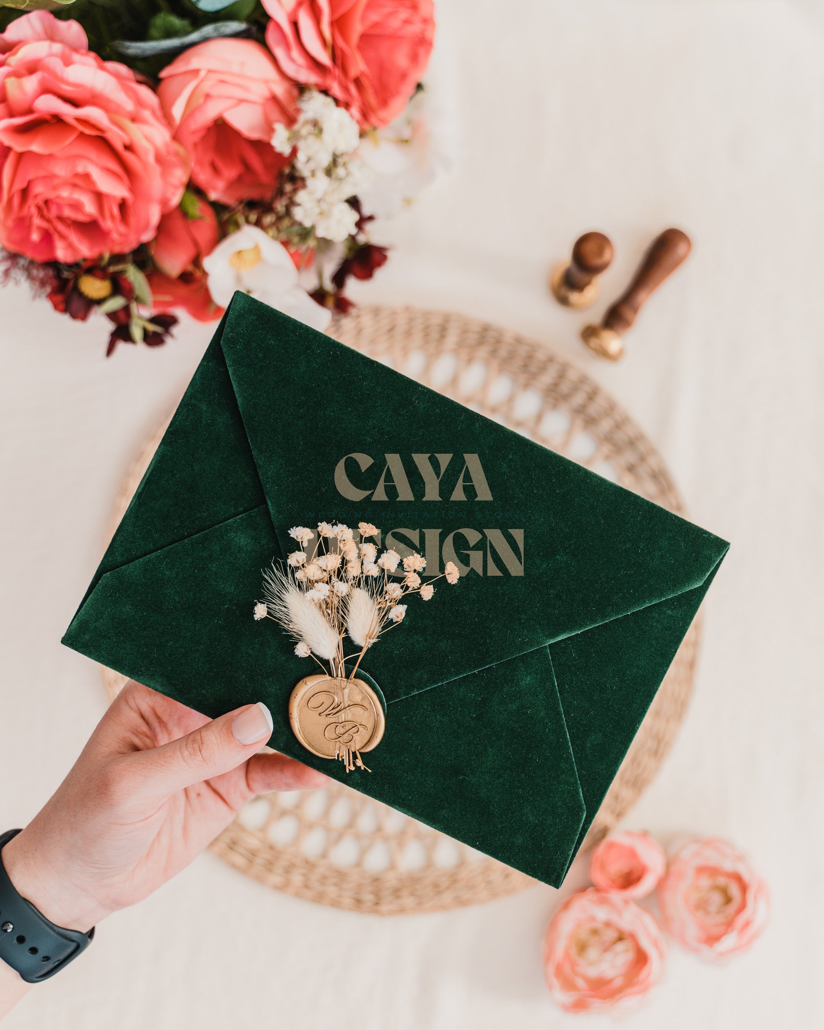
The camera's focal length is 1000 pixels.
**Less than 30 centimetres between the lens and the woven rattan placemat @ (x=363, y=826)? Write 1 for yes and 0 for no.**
0

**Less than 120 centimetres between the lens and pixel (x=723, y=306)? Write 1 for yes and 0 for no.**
1

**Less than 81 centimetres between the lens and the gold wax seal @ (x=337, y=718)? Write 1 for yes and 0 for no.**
1

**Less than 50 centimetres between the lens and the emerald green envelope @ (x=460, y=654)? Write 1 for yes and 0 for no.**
1

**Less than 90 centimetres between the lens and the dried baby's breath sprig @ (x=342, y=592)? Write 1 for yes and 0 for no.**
1

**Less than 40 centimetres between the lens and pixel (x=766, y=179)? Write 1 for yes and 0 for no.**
0

